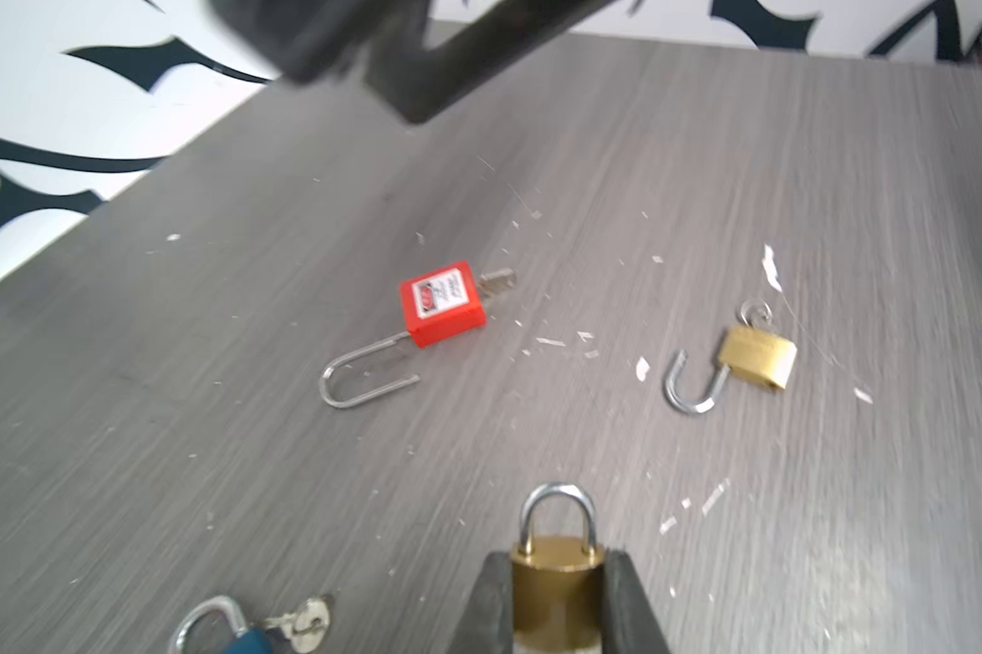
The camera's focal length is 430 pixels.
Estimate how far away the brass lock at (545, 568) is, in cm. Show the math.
Actual size ≈ 1.9 cm
Endpoints: (512, 568), (602, 568)
Size in pixels = 602 - 512 = 90 px
Distance from the camera = focal length * actual size / size in pixels = 430 * 1.9 / 90 = 9.1 cm
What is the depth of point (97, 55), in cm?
39.4
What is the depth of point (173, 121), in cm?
45.6
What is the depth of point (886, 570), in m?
0.18
